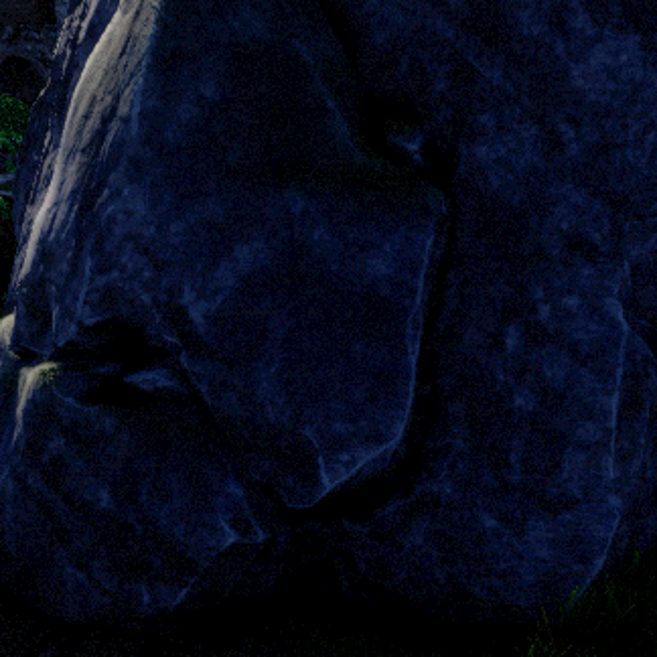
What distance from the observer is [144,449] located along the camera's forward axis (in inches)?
223

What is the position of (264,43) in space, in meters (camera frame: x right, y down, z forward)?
(-0.50, -2.39, 5.78)

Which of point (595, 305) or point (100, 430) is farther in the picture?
point (100, 430)

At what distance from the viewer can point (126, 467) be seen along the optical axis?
573 centimetres

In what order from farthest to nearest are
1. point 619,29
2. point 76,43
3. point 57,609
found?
point 76,43 > point 57,609 > point 619,29

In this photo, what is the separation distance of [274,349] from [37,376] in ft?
7.12

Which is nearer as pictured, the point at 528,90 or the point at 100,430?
the point at 528,90

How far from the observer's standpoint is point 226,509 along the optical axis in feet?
18.0

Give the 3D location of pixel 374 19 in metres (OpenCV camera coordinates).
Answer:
(0.45, -2.78, 6.04)

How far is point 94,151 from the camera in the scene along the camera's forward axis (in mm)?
6147

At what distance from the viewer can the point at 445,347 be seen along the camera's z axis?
5.66 m

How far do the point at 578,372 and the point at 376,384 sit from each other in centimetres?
176

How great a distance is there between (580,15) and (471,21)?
92 centimetres

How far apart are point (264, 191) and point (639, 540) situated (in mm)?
4706

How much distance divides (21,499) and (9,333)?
244 centimetres

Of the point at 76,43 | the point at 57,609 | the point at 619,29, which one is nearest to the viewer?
the point at 619,29

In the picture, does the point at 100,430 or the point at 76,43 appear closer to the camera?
the point at 100,430

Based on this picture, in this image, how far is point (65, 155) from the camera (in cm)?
660

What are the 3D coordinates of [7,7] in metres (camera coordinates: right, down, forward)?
(-10.94, -11.10, 25.23)

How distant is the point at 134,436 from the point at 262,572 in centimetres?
166

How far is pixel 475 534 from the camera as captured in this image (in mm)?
5513

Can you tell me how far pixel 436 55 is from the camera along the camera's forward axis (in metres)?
5.80

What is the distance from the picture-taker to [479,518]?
550cm
